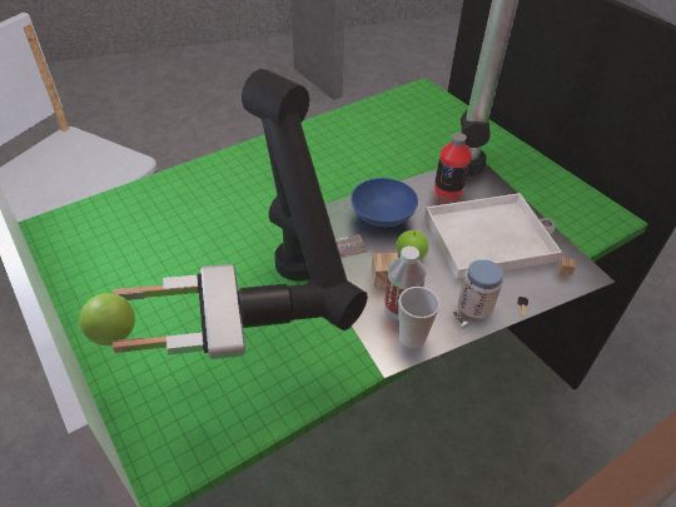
further back: the jar at [481, 288] or the bottle at [452, 167] - The bottle
the jar at [481, 288] → the bottle at [452, 167] length - 0.34 metres
direct distance the bowl at [384, 202]–point [536, 237] - 0.32 metres
Distance (point [362, 209], point [334, 267]) - 0.42 metres
farther item, point [491, 208] vs point [616, 250] - Point [616, 250]
measured depth of the bowl at [384, 202] - 1.28 metres
point [425, 257] z distance from camera - 1.17 metres
point [262, 215] camera depth - 1.25 metres
